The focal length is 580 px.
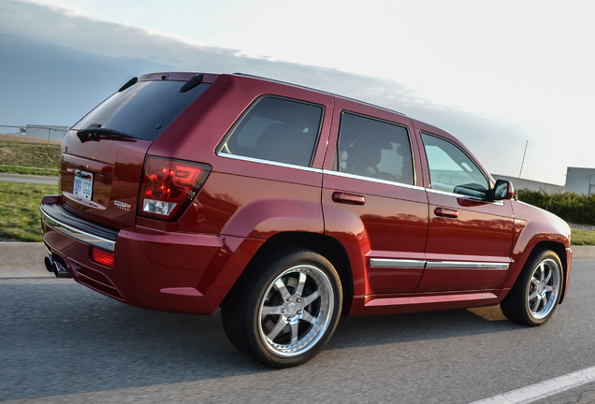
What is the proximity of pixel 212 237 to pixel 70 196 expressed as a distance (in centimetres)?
131

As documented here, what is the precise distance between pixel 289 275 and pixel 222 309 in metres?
0.49

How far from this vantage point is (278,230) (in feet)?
11.9

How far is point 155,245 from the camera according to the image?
10.9 feet

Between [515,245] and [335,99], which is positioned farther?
[515,245]

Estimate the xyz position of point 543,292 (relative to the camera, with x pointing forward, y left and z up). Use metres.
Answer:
(5.87, -2.48, -0.91)

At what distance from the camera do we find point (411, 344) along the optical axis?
4652mm

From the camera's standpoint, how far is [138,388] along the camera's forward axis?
325 centimetres

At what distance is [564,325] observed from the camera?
5.87 meters

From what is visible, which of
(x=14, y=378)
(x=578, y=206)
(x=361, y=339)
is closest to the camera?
(x=14, y=378)

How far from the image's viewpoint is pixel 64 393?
10.2 ft

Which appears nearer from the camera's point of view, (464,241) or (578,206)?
(464,241)

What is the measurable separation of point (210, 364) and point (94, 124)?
185 cm

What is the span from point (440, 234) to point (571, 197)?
2404cm

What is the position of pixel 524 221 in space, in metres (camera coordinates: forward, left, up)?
(5.48, -2.14, -0.18)

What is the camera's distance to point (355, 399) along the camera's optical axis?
338cm

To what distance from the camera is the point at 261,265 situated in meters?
3.64

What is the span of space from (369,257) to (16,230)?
15.1ft

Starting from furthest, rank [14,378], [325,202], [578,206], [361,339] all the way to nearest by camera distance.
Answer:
[578,206] → [361,339] → [325,202] → [14,378]

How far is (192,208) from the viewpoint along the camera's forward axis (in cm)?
334

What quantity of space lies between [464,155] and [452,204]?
2.11ft

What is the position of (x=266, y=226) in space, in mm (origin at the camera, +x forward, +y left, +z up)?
(3584, 194, -153)

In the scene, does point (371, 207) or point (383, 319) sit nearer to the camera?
point (371, 207)
